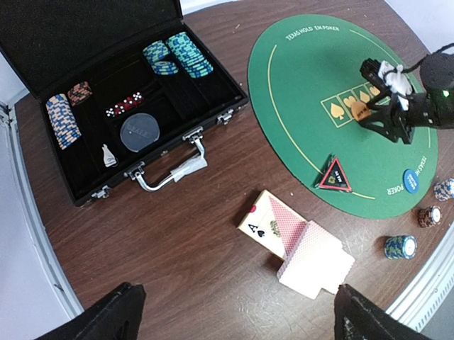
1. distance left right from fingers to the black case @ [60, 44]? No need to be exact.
Left by 0.27 m.
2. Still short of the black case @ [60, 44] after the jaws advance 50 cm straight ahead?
No.
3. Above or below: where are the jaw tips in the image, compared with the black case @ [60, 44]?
Below.
